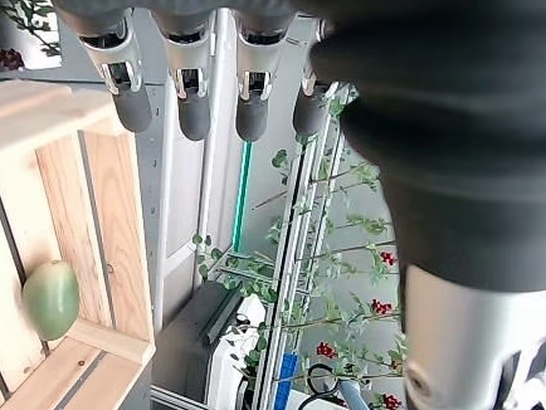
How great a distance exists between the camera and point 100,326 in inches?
17.71

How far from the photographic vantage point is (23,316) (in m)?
0.389

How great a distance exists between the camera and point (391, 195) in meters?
0.070

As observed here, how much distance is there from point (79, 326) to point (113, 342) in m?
0.049

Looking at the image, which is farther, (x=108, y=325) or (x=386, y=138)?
(x=108, y=325)

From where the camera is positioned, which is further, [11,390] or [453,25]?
[11,390]

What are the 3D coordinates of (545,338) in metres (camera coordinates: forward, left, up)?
(0.069, -0.045, -0.023)

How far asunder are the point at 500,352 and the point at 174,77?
143 mm

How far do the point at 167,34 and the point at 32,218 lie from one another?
0.324 meters

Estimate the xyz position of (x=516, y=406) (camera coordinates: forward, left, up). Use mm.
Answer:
(75, -46, -38)

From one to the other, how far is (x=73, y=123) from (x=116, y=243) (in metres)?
0.159

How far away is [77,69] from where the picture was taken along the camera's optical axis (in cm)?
46.5

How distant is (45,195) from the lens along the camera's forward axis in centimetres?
39.1

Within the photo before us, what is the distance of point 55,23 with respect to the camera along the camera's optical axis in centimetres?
42.1

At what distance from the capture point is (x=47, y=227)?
15.71 inches

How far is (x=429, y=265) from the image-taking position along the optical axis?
0.069 metres

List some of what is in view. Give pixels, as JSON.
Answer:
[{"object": "green fruit", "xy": [50, 299]}]

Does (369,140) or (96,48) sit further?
(96,48)
